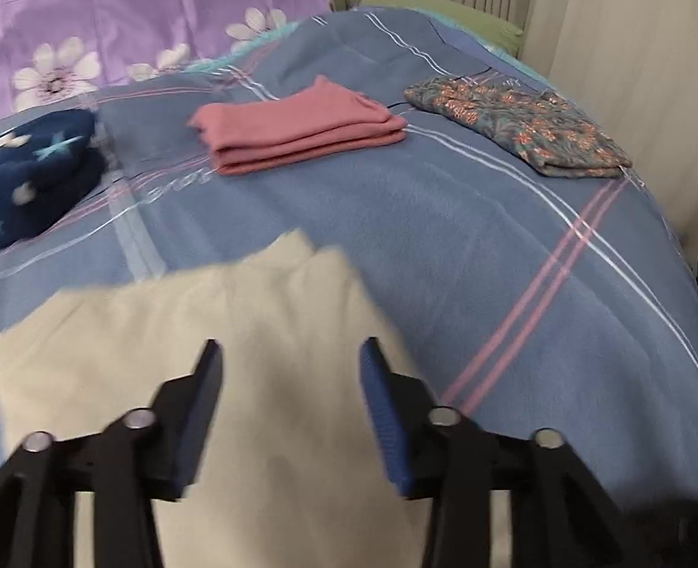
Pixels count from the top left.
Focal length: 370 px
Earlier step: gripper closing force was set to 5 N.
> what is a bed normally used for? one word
Sleeping
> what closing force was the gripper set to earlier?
It was set to 5 N.
> How far does the camera sit from pixel (241,311)? (Unit: cm) Round it.
Approximately 20 cm.
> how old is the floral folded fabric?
The photo doesn't show how old it is, so I can't tell.
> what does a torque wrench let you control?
It lets you control how tightly a bolt or nut is turned.
> Estimate how far from the lens the folded pink garment at (300,130) is. (Unit: cm) Round it.
Approximately 32 cm.
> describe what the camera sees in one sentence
A two-jaw gripper is over a beige cloth item on a bed with a blue striped cover, with pink, floral and navy fabric items lying further back.
> which one closer to camera, the beige garment at (252,321) or pixel (60,98)?
The beige garment at (252,321).
